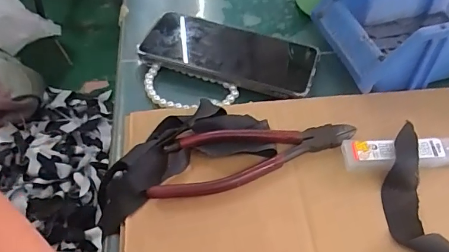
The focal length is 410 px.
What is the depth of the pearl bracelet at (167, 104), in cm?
37.2
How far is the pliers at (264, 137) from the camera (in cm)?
31.8
